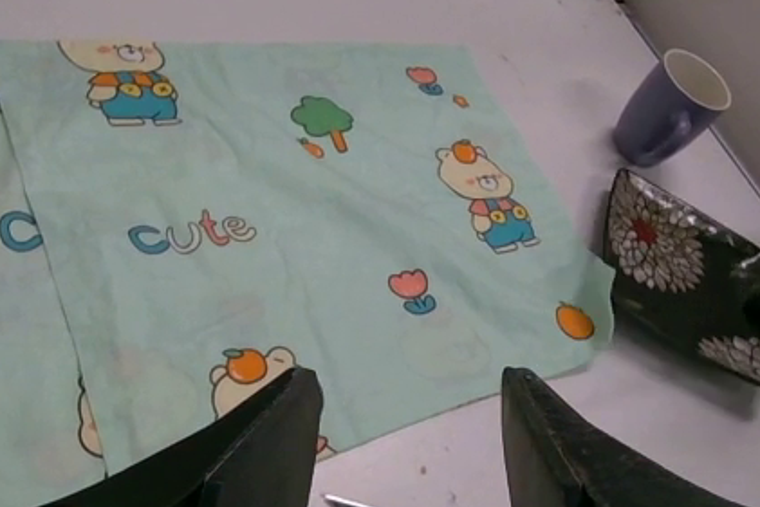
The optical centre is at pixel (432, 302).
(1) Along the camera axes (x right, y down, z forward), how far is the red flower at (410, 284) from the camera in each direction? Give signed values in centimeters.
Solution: (-1.7, -1.4, 53.6)
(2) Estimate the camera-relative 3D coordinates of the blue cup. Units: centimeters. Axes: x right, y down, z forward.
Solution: (23.5, -19.5, 66.0)
